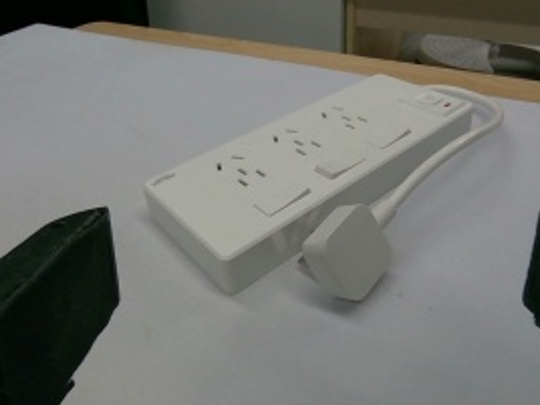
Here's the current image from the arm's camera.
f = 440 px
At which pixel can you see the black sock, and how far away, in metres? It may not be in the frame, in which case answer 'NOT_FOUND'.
NOT_FOUND

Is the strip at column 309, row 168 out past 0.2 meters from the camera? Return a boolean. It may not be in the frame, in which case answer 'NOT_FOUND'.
true

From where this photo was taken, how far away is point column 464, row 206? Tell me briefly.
0.252 meters, roughly.

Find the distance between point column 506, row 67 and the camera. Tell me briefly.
1.739 meters, roughly.

